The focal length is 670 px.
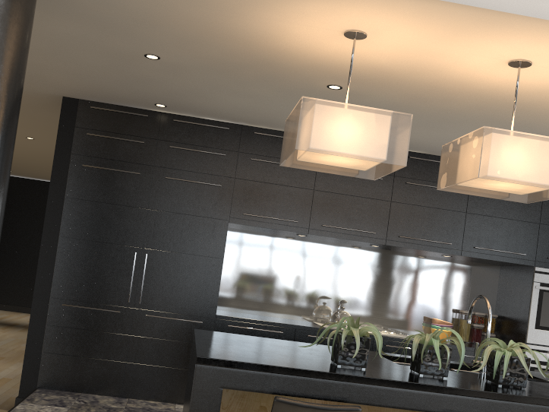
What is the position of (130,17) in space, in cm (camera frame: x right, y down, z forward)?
(-79, -103, 372)

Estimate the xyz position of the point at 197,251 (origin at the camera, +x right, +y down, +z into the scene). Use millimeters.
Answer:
(-673, 404, 5854)

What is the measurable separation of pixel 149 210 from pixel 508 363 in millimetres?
3532

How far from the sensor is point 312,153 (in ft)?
11.1

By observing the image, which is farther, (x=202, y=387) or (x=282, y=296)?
(x=282, y=296)

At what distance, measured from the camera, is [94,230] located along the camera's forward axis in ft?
18.9

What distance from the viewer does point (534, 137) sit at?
131 inches

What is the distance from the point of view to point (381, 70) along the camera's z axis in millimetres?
4061

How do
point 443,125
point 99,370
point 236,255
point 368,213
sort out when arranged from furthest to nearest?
1. point 236,255
2. point 368,213
3. point 99,370
4. point 443,125

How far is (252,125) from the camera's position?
236 inches

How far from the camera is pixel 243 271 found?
658cm

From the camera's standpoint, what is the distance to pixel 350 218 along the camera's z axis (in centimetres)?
605

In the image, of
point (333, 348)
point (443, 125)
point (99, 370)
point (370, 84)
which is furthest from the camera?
point (99, 370)

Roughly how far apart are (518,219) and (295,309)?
2.26m

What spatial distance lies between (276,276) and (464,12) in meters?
3.93

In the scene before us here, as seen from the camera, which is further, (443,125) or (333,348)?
(443,125)

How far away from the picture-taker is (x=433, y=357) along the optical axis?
314cm

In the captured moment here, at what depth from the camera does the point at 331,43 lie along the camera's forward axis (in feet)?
12.2

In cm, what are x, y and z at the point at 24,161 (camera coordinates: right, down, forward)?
(-408, -72, 1093)

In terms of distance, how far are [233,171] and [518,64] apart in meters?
2.88

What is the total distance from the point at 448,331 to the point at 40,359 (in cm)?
383

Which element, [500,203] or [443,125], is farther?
[500,203]

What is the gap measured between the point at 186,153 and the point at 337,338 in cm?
320
